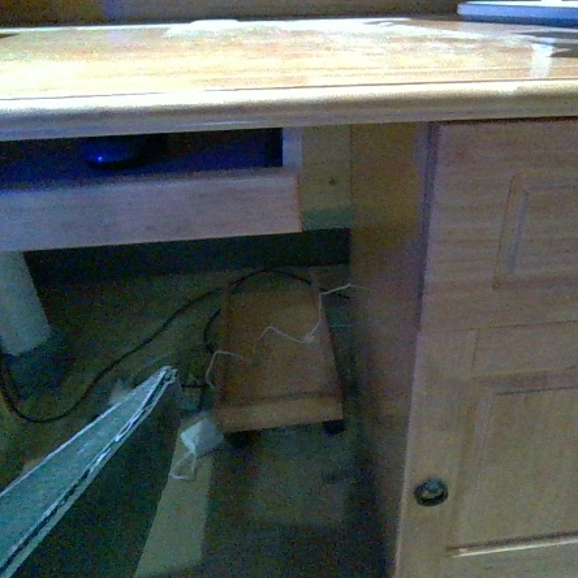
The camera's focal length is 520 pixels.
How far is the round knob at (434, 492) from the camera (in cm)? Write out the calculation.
Physical size ≈ 4.3 cm
Edge pixels: (413, 492), (448, 492)
Size in pixels = 448 - 413 = 35 px
Distance from the camera = focal length × physical size / size in pixels = 520 × 4.3 / 35 = 63.9 cm
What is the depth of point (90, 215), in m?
0.37
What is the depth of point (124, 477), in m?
0.08
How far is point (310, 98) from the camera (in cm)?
34.5
